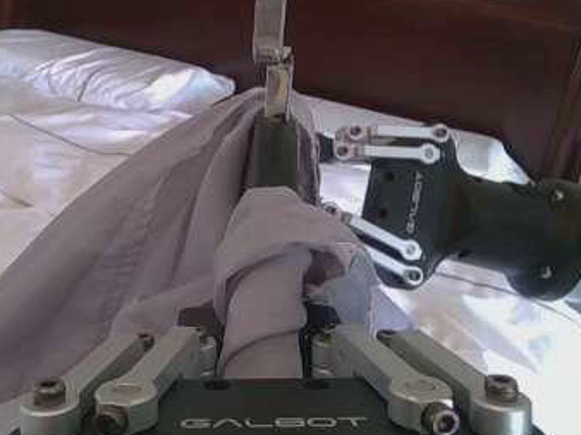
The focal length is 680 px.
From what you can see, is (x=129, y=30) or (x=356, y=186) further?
(x=129, y=30)

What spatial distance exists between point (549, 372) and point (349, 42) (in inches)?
48.63

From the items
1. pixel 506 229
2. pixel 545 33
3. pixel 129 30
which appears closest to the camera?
pixel 506 229

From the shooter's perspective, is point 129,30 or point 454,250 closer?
point 454,250

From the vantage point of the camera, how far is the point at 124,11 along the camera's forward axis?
6.830ft

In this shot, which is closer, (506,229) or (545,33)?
(506,229)

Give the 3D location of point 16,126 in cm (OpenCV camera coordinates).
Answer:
(-50.2, -16.6, 118.7)

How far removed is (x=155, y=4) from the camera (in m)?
2.039

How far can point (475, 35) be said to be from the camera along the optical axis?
1.751m

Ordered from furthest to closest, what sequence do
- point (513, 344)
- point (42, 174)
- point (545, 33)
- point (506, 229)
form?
point (545, 33) > point (42, 174) > point (513, 344) > point (506, 229)

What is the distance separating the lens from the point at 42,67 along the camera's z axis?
1.789 metres

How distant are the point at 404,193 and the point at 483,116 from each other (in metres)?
1.521

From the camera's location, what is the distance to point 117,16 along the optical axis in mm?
2098

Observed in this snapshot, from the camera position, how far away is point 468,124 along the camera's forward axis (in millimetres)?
1827

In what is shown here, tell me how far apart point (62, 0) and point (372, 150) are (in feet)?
6.796

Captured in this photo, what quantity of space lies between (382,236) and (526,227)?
7.6 cm

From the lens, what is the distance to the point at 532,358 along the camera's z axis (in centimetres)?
83.6

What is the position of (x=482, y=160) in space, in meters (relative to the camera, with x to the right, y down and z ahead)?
(0.415, -0.126, 1.526)

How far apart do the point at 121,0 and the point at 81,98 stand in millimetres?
505

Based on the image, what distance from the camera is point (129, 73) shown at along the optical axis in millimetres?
1795

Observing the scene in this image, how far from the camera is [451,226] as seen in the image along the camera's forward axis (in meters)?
0.377

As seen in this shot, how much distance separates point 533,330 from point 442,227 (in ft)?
1.882

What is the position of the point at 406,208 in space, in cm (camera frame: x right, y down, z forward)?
(6.1, -0.5, 37.2)
